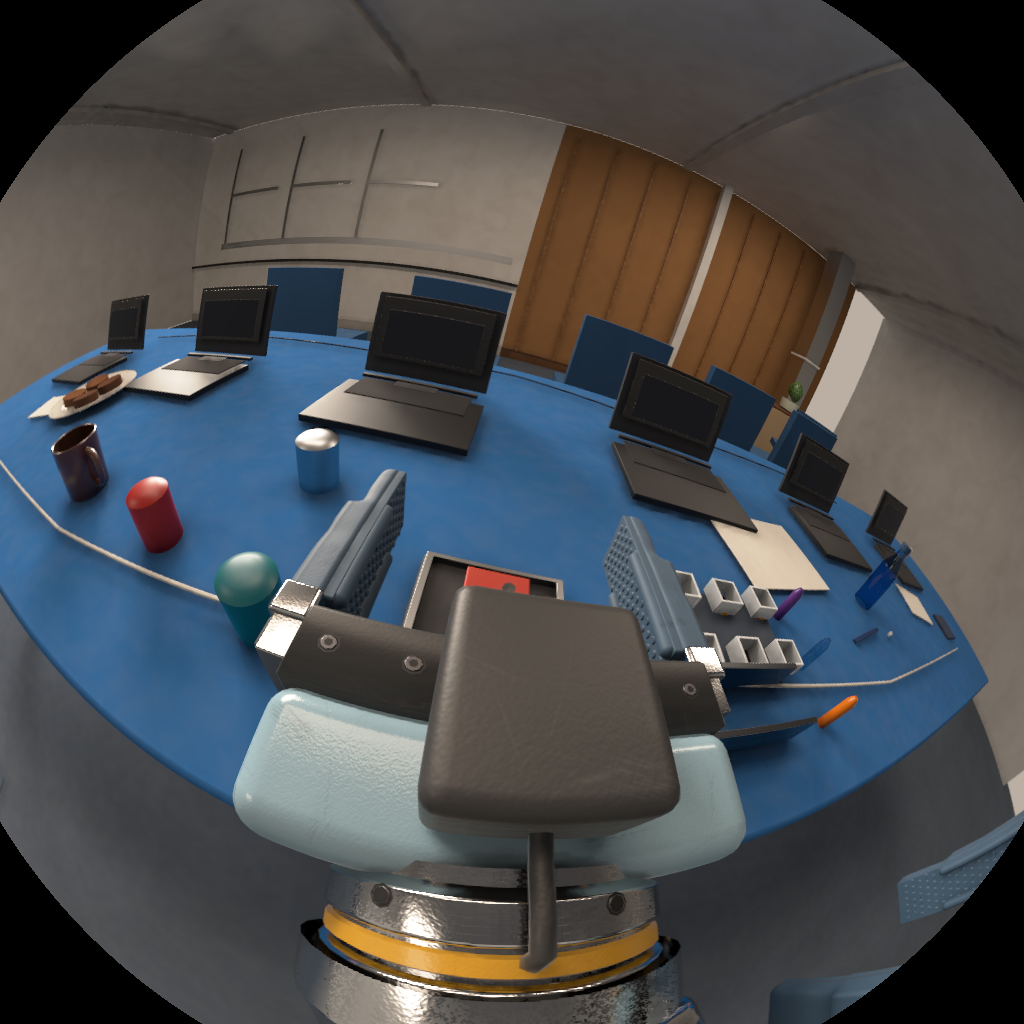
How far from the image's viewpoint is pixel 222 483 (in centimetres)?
39.2

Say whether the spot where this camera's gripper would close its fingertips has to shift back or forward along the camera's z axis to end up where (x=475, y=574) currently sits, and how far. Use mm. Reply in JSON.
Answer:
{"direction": "forward", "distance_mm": 176}

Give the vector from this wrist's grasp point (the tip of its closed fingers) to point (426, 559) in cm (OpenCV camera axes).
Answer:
(-8.9, 4.6, 20.9)

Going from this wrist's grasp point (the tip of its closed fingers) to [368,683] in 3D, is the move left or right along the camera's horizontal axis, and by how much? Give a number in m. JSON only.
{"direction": "left", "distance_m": 0.026}

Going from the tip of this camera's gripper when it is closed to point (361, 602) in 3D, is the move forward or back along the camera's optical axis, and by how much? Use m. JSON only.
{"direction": "back", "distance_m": 0.048}

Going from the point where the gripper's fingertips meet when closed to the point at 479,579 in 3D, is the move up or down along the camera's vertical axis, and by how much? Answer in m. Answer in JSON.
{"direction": "down", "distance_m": 0.059}

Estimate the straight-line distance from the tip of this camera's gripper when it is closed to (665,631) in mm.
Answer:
83

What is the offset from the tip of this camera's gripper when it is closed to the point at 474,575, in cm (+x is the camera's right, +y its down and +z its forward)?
(-3.5, 5.6, 17.4)

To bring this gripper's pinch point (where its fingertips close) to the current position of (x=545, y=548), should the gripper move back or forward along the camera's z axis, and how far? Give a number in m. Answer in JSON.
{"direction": "forward", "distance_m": 0.307}

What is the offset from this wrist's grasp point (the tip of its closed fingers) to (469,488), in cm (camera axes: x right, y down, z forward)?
(-6.2, -3.8, 37.2)

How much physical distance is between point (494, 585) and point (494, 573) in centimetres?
1.5

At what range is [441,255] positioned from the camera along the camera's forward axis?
12.142 feet

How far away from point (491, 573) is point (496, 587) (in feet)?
0.057

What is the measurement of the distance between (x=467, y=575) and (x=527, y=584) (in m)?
0.058

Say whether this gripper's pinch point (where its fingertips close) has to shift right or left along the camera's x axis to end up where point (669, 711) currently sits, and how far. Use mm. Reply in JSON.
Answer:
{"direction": "right", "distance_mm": 34}

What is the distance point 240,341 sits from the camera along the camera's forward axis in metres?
0.728

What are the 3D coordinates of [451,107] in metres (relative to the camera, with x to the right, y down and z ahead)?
(-0.753, -5.037, 2.381)

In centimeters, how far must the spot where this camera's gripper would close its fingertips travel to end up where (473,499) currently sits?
35.7

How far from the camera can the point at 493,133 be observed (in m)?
2.651

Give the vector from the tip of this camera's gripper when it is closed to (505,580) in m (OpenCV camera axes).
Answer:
(-0.006, 0.061, 0.179)
